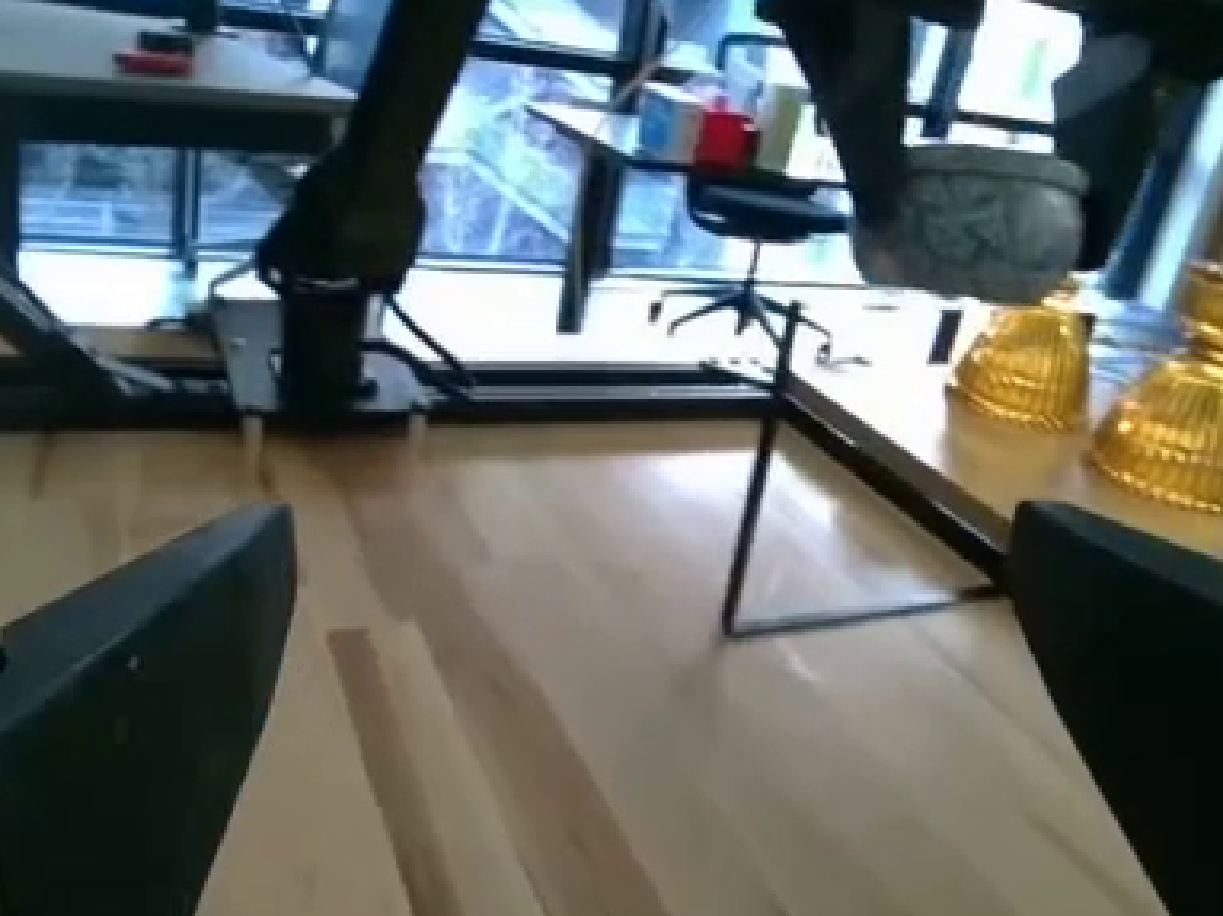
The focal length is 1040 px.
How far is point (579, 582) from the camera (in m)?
0.57
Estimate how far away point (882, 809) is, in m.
0.44
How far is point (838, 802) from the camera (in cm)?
43.7
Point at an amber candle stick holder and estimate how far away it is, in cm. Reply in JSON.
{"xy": [1176, 435], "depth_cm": 42.3}
